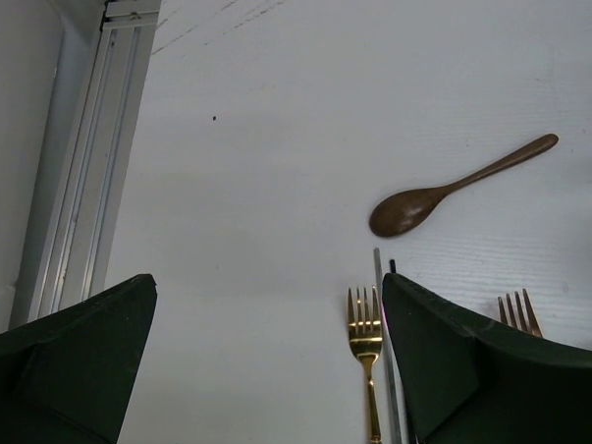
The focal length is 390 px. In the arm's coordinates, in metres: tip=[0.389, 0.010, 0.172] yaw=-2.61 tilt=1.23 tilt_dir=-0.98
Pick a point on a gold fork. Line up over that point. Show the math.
Gold fork: at (366, 328)
Where the gripper would land: (306, 329)
Gap right in the image ≈ 0.046 m
Gap up in the image ≈ -0.001 m
Image right, in the arm's axes = (cos(yaw), sin(yaw)) = (cos(-2.61), sin(-2.61)) = (-0.862, -0.507)
Image up, in the arm's axes = (-sin(yaw), cos(yaw)) = (0.507, -0.862)
Move = gap right · image right + gap up · image up = 0.046 · (-0.862, -0.507) + (-0.001) · (0.507, -0.862) = (-0.040, -0.022) m
Target = tip + move = (0.389, 0.010) + (-0.040, -0.022) = (0.349, -0.012) m
Length of the move = √((-0.040)² + (-0.022)²) = 0.046 m
Lined up to begin with (within 0.02 m)? 0.046 ≥ 0.02, so no
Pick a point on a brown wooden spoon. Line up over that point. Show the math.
Brown wooden spoon: at (399, 213)
Where the gripper would land: (306, 329)
Gap right in the image ≈ 0.077 m
Gap up in the image ≈ 0.085 m
Image right, in the arm's axes = (cos(yaw), sin(yaw)) = (cos(-2.61), sin(-2.61)) = (-0.862, -0.507)
Image up, in the arm's axes = (-sin(yaw), cos(yaw)) = (0.507, -0.862)
Move = gap right · image right + gap up · image up = 0.077 · (-0.862, -0.507) + 0.085 · (0.507, -0.862) = (-0.023, -0.112) m
Target = tip + move = (0.389, 0.010) + (-0.023, -0.112) = (0.366, -0.102) m
Length of the move = √((-0.023)² + (-0.112)²) = 0.114 m
Lined up to begin with (within 0.02 m)? 0.114 ≥ 0.02, so no
